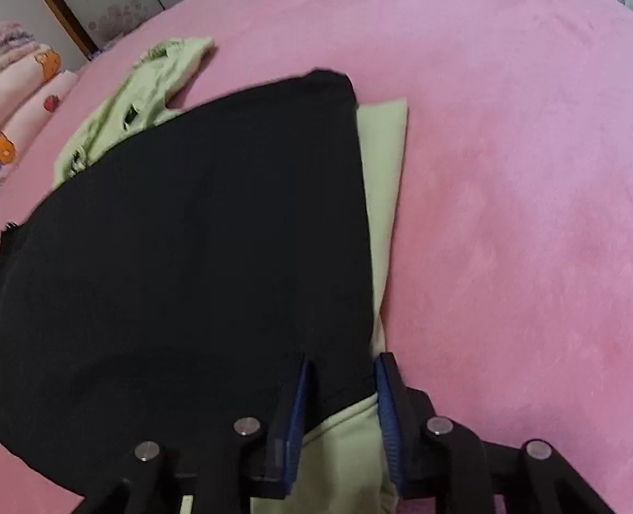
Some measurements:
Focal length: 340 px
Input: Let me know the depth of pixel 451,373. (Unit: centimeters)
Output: 11.1 centimeters.
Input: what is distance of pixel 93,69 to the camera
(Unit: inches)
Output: 36.5 inches.
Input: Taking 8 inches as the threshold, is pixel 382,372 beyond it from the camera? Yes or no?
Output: No.
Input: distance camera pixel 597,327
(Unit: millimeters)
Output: 95 millimeters.
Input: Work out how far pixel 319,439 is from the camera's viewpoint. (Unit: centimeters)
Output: 10.4 centimeters.
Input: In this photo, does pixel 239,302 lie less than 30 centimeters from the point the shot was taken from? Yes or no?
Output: Yes.
